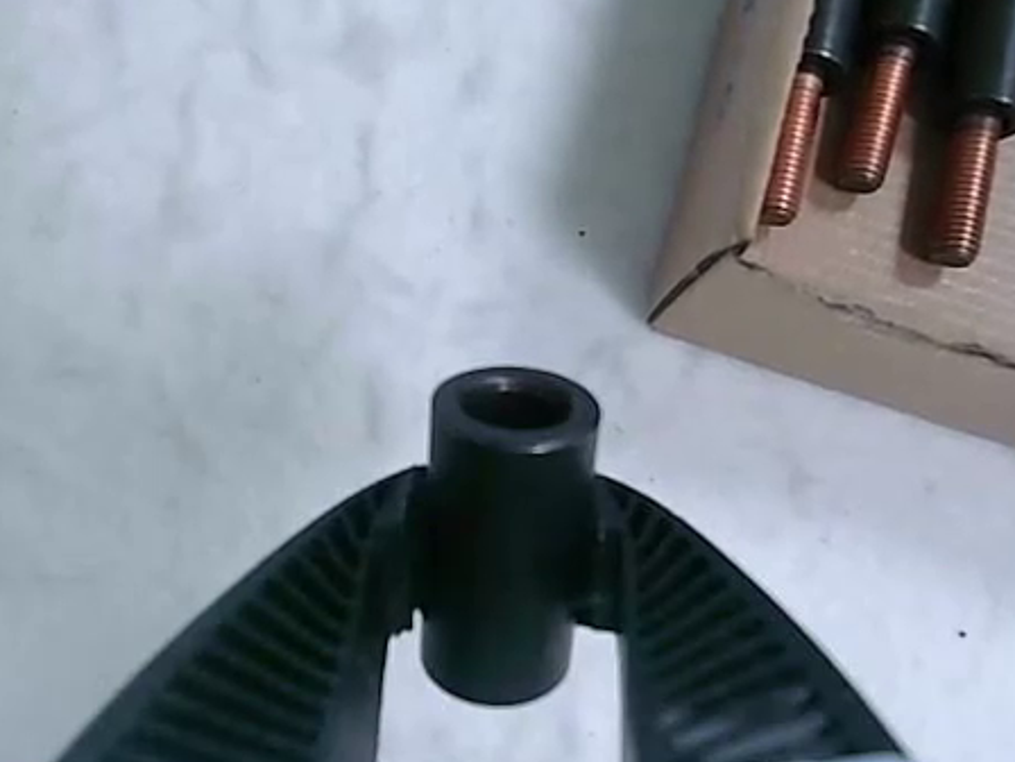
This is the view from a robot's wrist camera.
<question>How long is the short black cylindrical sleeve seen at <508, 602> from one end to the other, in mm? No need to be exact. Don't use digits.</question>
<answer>Forty-two millimetres</answer>
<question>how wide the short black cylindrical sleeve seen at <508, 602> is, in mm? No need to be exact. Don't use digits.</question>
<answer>Twenty millimetres</answer>
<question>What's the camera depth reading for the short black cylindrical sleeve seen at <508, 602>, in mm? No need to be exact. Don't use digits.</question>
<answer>One hundred twenty-one millimetres</answer>
